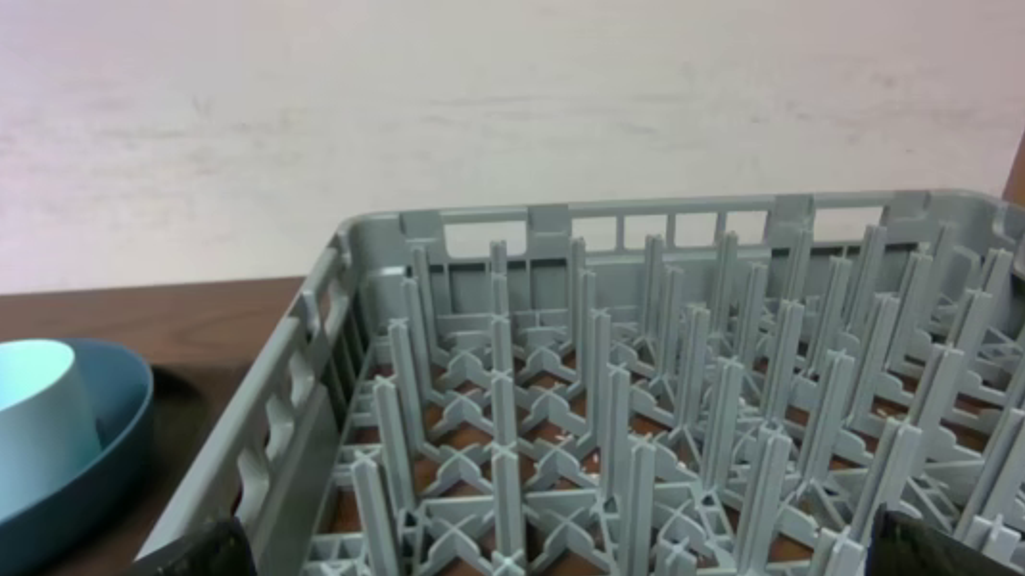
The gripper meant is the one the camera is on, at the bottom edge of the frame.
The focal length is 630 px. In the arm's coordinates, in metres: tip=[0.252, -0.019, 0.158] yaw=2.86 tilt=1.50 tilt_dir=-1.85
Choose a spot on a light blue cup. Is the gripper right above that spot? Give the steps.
Light blue cup: at (18, 423)
Where the gripper would land: below the image
Error right in the image ≈ -0.239 m
Error up in the image ≈ 0.155 m
Image right, in the arm's axes = (cos(yaw), sin(yaw)) = (cos(2.86), sin(2.86)) = (-0.961, 0.278)
Image up, in the arm's axes = (-sin(yaw), cos(yaw)) = (-0.278, -0.961)
Move = error right · image right + error up · image up = -0.239 · (-0.961, 0.278) + 0.155 · (-0.278, -0.961) = (0.187, -0.215) m
Goal = tip + move = (0.252, -0.019) + (0.187, -0.215) = (0.439, -0.234) m
Length of the move = √(0.187² + (-0.215)²) = 0.285 m
Lined up (within 0.02 m)? 0.285 ≥ 0.02, so no
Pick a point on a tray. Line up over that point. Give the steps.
Tray: at (572, 434)
Where the gripper would land: below the image
Error right in the image ≈ 0.007 m
Error up in the image ≈ 0.229 m
Image right, in the arm's axes = (cos(yaw), sin(yaw)) = (cos(2.86), sin(2.86)) = (-0.961, 0.278)
Image up, in the arm's axes = (-sin(yaw), cos(yaw)) = (-0.278, -0.961)
Move = error right · image right + error up · image up = 0.007 · (-0.961, 0.278) + 0.229 · (-0.278, -0.961) = (-0.070, -0.218) m
Goal = tip + move = (0.252, -0.019) + (-0.070, -0.218) = (0.182, -0.237) m
Length of the move = √((-0.070)² + (-0.218)²) = 0.229 m
Lined up to begin with (within 0.02 m)? 0.229 ≥ 0.02, so no
